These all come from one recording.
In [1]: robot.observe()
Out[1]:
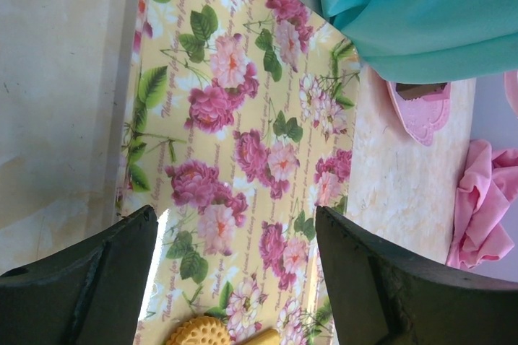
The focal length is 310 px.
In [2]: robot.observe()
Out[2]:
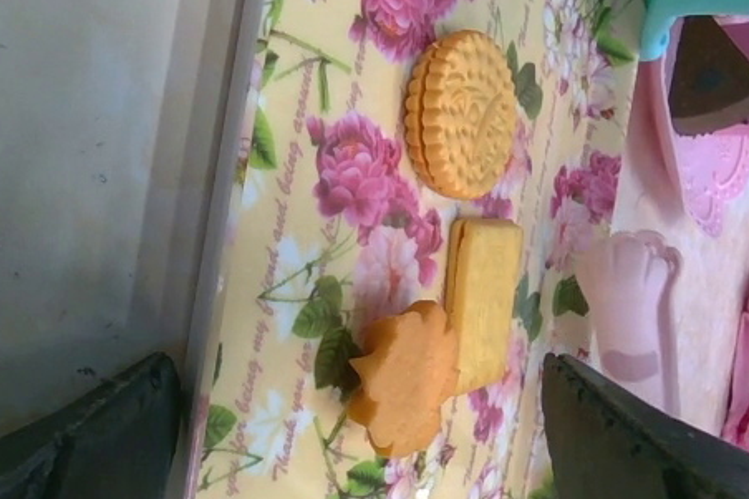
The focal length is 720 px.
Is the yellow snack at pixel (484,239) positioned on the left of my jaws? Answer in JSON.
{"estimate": false}
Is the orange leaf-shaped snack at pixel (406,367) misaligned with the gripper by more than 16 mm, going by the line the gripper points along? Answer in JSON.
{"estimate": true}
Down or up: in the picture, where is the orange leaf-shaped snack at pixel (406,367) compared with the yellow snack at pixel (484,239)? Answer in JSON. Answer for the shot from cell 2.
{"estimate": "down"}
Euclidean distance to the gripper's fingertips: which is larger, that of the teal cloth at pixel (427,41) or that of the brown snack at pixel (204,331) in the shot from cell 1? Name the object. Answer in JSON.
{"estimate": "teal cloth"}
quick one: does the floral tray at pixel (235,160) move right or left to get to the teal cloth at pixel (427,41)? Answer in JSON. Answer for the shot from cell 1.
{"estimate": "right"}
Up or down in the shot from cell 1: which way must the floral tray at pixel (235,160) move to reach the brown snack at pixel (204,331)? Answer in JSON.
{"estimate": "down"}
